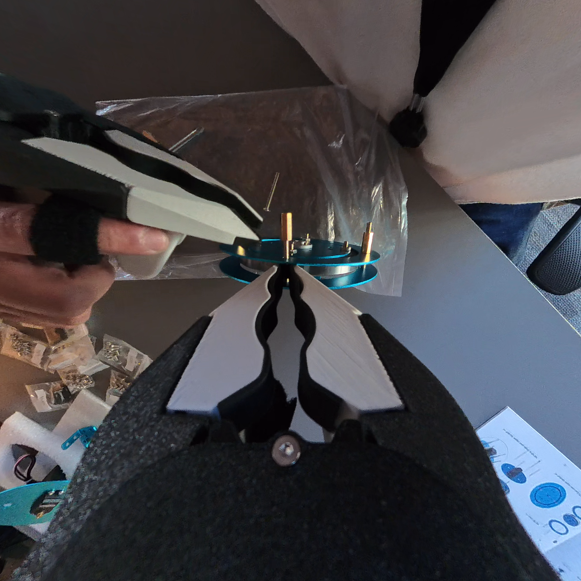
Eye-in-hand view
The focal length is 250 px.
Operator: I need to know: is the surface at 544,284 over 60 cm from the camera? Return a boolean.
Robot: false
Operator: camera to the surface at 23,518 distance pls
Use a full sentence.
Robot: From the lens, the surface at 23,518 is about 32.2 cm away.
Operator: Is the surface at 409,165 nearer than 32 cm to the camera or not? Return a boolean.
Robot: true
